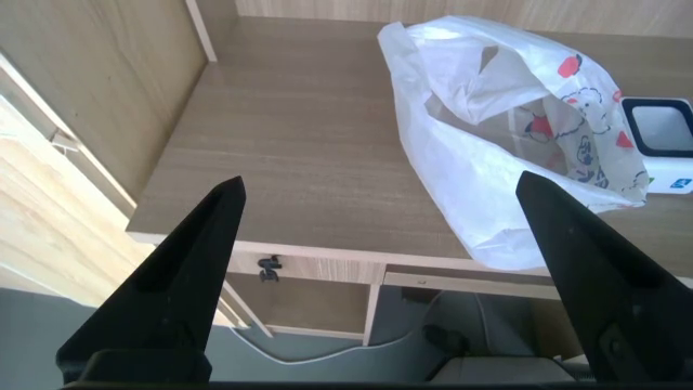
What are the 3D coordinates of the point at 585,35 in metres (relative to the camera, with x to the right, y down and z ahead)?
(0.438, -0.299, 0.632)

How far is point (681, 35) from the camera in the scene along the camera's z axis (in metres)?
0.625

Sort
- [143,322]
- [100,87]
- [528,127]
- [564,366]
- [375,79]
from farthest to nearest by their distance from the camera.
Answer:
[564,366], [375,79], [528,127], [100,87], [143,322]

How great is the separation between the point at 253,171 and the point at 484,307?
0.867 metres

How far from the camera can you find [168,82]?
1.644 feet

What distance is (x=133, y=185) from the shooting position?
0.462 m

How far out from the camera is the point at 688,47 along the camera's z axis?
61.5 cm

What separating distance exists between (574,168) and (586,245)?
416 millimetres

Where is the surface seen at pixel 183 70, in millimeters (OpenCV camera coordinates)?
(-234, -194, 531)

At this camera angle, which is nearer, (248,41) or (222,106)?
(222,106)

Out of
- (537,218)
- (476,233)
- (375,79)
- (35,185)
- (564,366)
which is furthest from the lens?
(564,366)

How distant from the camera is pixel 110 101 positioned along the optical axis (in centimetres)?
40.5

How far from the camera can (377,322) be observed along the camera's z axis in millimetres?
1029

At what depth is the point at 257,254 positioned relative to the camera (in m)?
0.440

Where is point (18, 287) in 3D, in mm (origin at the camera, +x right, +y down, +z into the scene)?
(-933, 248, 1042)

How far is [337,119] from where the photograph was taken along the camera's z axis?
20.14 inches

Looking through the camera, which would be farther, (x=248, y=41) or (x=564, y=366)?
(x=564, y=366)

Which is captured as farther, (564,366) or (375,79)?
(564,366)

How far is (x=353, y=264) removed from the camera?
0.471 metres

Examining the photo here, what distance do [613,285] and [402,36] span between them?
0.332m

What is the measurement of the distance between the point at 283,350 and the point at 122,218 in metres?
0.666

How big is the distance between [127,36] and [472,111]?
42.7 cm

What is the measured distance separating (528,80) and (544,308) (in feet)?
2.556
